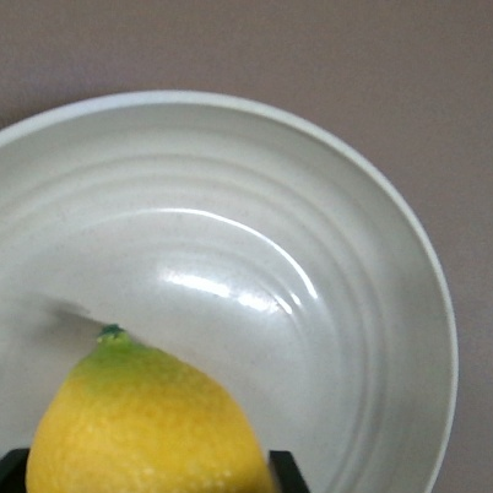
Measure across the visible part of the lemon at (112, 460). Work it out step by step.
Actual size ≈ 5.5 cm
Edge pixels: (28, 460), (265, 460)
Apparent size = 265 − 28 = 237 px
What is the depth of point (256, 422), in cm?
16.6
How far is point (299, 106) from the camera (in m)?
0.152
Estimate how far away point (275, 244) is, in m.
0.149
